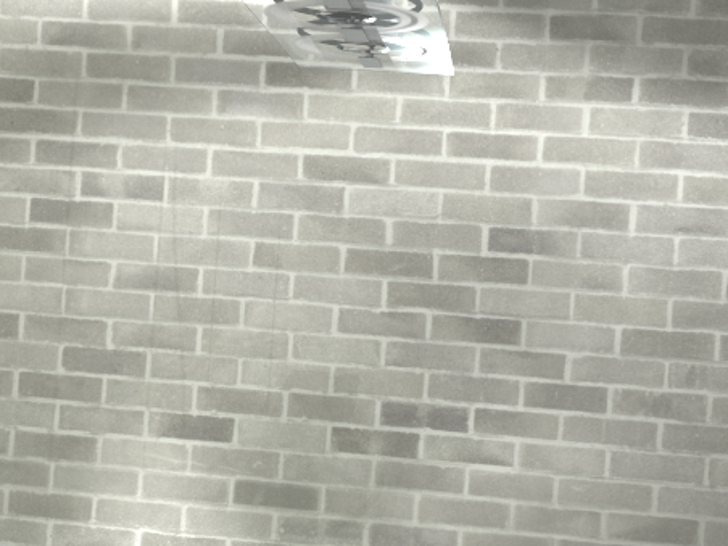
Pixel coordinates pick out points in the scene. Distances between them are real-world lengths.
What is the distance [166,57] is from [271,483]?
50.8 inches

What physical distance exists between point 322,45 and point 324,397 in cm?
186

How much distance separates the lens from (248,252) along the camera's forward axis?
4170 millimetres

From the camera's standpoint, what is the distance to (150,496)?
13.7 feet

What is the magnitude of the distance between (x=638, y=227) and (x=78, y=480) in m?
1.79

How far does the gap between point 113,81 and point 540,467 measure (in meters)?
1.68

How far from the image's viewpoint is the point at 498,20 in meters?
4.11

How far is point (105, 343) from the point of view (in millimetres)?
4203

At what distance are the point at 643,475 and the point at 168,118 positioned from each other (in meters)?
1.71

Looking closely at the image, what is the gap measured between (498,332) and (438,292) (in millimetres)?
205

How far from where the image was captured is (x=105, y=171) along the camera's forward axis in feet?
13.8

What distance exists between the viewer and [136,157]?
421 cm

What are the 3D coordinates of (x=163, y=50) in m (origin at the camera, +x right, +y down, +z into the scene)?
(-0.59, -0.66, 4.21)

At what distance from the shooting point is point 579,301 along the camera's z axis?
407cm

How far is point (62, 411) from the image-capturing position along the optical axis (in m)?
4.21

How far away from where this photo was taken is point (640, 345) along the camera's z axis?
4.05 meters

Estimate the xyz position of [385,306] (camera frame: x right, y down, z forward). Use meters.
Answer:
(0.06, 0.10, 4.12)

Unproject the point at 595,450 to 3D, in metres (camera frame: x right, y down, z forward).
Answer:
(0.65, 0.50, 4.05)
